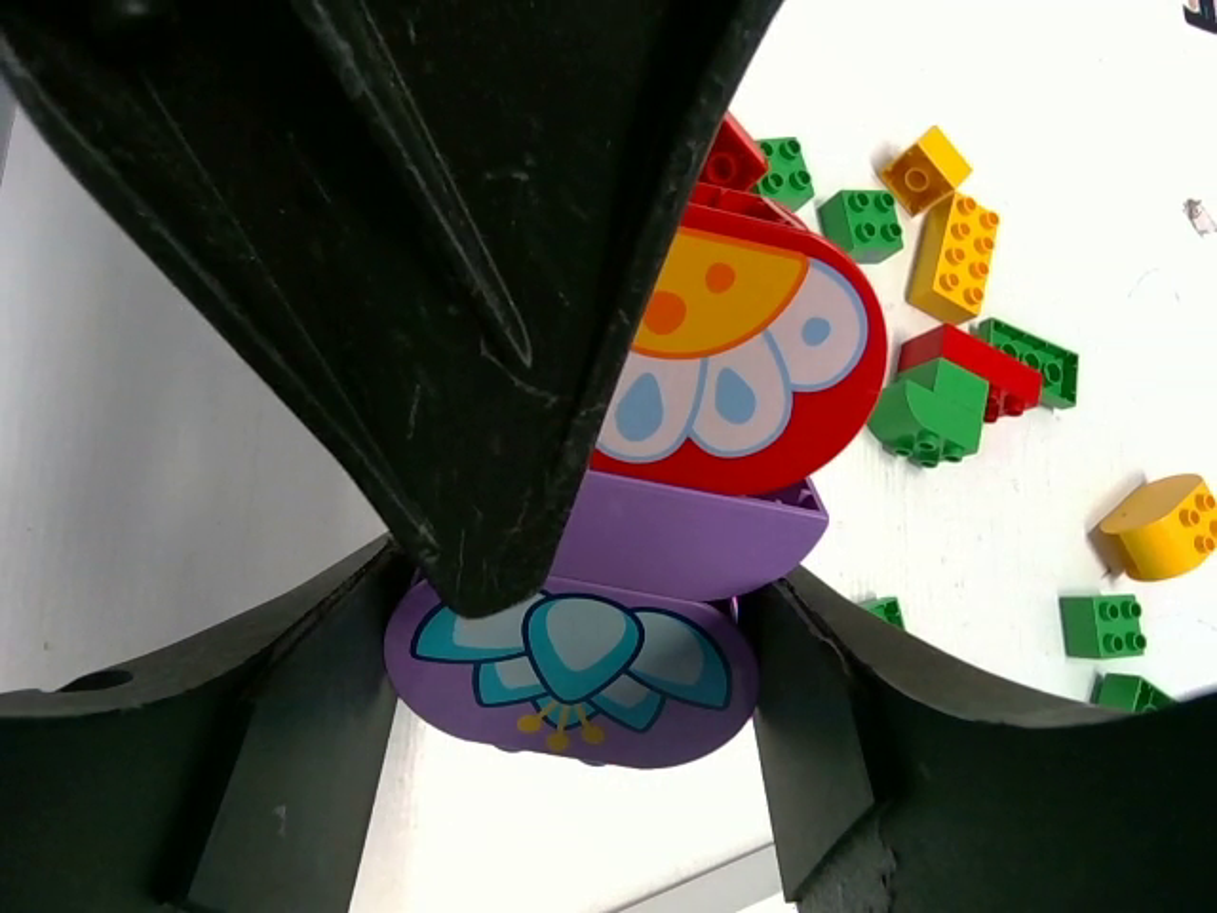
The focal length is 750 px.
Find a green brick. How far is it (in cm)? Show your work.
Position in the image: (860, 223)
Endpoints: (822, 227), (900, 227)
Size in the image = 900 - 822 = 78 px
Real size ≈ 3.8 cm
Depth = focal length * real size / size in the image = 750 * 3.8 / 78 = 36.5 cm
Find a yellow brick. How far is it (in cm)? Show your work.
Position in the image: (947, 280)
Endpoints: (919, 249), (989, 267)
Size in the image = sqrt((989 - 919)^2 + (267 - 249)^2) = 72 px
Real size ≈ 3.7 cm
Depth = focal length * real size / size in the image = 750 * 3.7 / 72 = 38.5 cm
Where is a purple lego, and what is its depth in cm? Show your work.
Position in the image: (594, 674)
Endpoints: (386, 639), (755, 699)
Size in the image = sqrt((755 - 386)^2 + (699 - 639)^2) = 374 px
Real size ≈ 6.1 cm
Depth = focal length * real size / size in the image = 750 * 6.1 / 374 = 12.2 cm
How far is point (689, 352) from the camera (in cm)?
9.6
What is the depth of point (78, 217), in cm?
27.0
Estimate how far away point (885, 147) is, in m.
0.408
